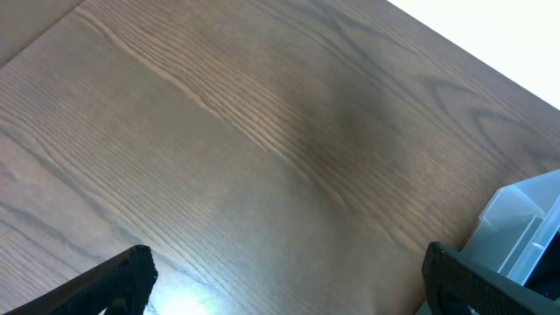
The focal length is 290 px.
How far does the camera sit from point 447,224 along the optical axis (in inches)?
15.86

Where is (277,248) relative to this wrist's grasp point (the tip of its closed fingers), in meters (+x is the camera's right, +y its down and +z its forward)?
(-0.004, 0.084, 0.278)

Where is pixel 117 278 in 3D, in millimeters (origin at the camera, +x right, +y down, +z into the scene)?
(-45, 33, 77)

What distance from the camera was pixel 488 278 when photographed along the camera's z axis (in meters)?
0.068

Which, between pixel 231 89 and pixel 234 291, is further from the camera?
pixel 231 89

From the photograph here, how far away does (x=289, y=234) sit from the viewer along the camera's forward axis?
14.92 inches

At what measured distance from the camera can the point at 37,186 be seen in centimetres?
36.5

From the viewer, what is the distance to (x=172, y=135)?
1.312 feet

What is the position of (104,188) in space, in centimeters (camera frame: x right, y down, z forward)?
(-23.4, 4.0, 37.2)

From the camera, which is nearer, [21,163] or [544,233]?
[544,233]

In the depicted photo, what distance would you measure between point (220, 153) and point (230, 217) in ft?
0.294

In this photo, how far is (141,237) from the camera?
0.361 m

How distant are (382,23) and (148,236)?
1.621 ft

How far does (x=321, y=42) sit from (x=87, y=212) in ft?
1.381

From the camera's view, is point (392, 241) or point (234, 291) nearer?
point (234, 291)

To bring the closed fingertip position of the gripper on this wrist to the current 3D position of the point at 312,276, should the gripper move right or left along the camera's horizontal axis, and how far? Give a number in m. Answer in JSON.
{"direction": "right", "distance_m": 0.041}

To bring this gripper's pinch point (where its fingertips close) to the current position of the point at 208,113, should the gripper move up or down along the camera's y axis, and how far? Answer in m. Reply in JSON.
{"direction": "up", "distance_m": 0.099}

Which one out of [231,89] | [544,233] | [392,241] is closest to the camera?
[544,233]

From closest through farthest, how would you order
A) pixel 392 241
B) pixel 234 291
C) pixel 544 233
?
1. pixel 544 233
2. pixel 234 291
3. pixel 392 241

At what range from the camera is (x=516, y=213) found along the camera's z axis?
1.251 feet

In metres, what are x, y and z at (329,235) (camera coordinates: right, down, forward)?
(0.064, 0.105, 0.383)

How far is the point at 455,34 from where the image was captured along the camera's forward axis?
0.480m

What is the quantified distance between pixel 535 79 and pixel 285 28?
417 mm

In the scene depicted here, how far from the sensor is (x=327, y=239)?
382 mm

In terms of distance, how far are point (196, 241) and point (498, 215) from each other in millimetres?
419

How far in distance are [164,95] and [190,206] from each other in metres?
0.167

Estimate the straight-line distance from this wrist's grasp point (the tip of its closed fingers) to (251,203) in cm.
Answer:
29.4
